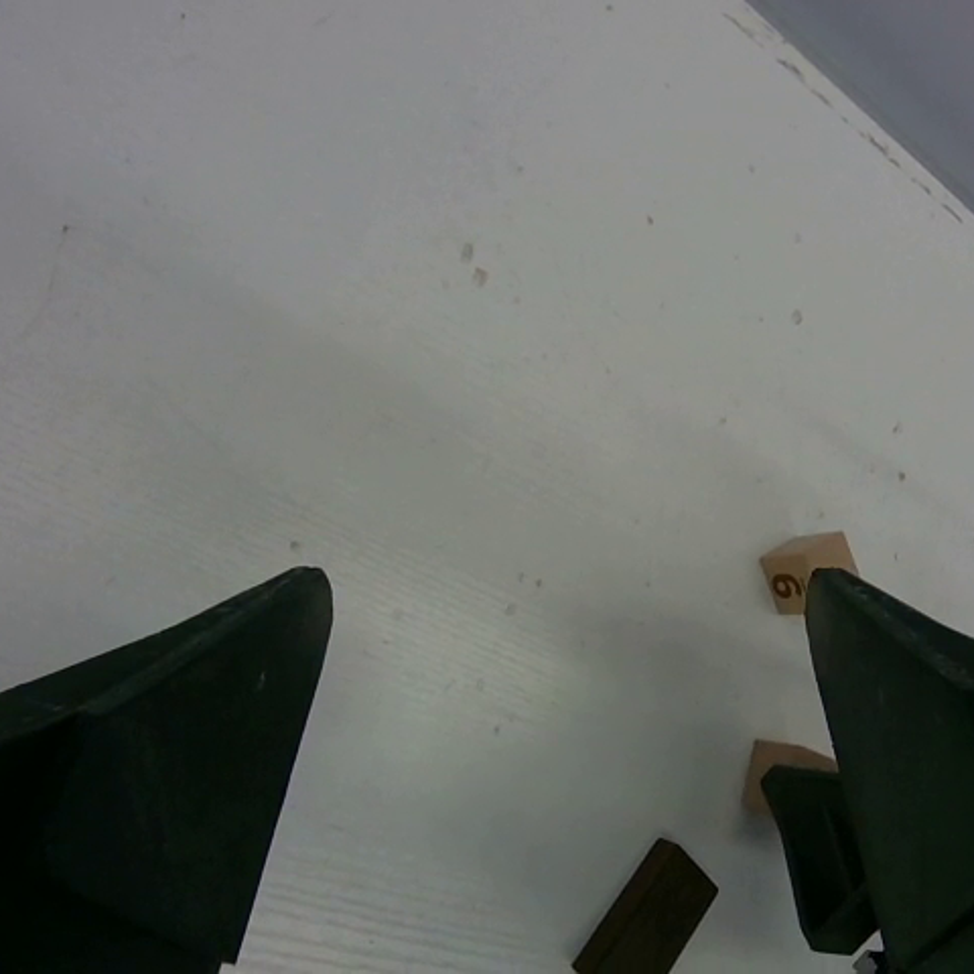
### What distance lies between the dark brown block at 646,928 and the tips of the gripper?
approx. 21.3 centimetres

### gap between jaw tips and the light tan block at 768,751?
approx. 25.0 centimetres

### How much reach is still needed along the approach axis to get level with the tan cube at 786,567?
approx. 13.9 centimetres

### How far is the tan cube at 786,567 laterally from where the fingertips are?
right 9.4 centimetres

